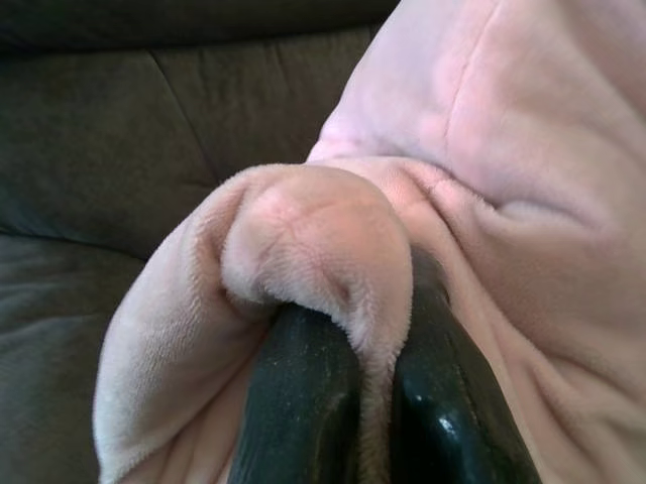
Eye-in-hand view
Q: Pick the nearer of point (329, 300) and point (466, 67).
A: point (329, 300)
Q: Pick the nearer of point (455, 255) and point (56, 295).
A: point (455, 255)
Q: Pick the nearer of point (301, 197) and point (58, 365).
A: point (301, 197)
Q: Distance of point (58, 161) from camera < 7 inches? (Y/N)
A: N
